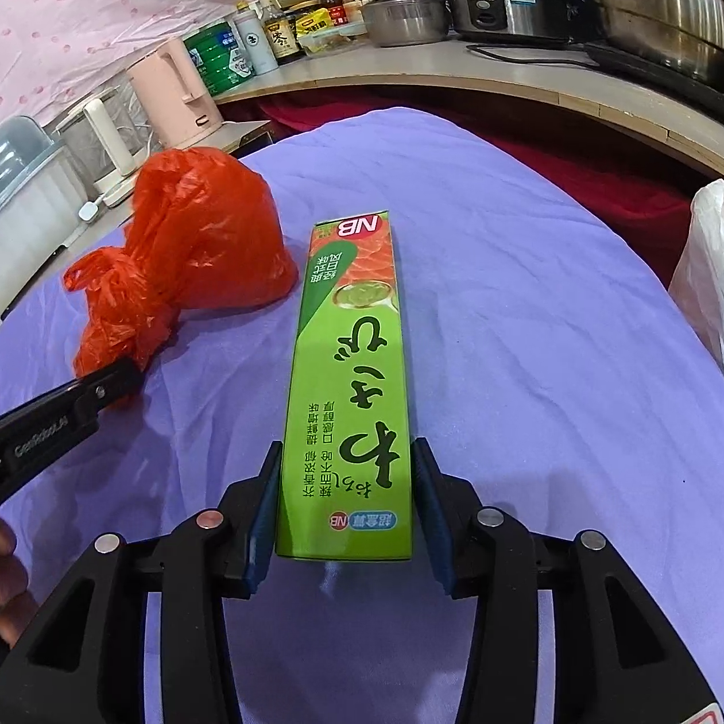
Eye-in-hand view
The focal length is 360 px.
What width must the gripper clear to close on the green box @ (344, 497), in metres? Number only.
0.038
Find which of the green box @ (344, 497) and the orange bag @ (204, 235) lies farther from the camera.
orange bag
